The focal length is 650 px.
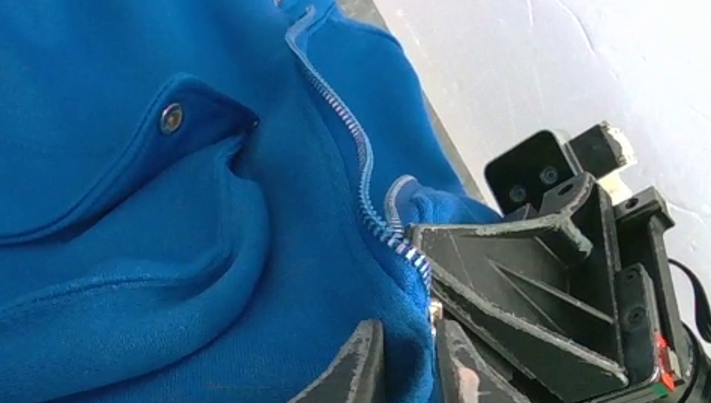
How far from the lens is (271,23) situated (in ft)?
1.14

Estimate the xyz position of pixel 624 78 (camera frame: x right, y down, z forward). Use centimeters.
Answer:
(26.8, -12.2, 63.5)

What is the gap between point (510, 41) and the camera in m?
0.69

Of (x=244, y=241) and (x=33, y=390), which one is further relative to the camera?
(x=244, y=241)

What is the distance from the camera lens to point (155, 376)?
8.78 inches

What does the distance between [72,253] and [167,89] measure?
7.8 centimetres

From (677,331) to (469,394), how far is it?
0.14 meters

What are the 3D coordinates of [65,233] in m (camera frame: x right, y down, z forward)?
(-0.120, 0.014, 0.282)

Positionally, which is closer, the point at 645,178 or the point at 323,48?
the point at 323,48

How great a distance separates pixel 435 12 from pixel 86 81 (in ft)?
1.55

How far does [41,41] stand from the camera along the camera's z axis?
0.33m

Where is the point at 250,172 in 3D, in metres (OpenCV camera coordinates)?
(-0.044, -0.012, 0.287)

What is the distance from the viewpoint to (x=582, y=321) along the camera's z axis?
20.5cm

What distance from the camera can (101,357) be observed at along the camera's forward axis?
8.52 inches

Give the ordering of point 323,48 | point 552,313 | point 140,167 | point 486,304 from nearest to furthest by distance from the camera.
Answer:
point 486,304 → point 552,313 → point 140,167 → point 323,48

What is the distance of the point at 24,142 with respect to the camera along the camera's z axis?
0.998ft

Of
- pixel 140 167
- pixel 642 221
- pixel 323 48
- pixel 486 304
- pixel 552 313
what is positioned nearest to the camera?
pixel 486 304

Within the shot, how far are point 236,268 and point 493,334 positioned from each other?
0.341 feet

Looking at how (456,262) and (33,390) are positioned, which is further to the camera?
(33,390)

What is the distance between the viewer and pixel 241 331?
0.23m

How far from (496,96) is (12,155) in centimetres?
51.3

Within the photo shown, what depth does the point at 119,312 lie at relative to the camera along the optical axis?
0.23 metres

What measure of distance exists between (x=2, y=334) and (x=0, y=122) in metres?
0.12
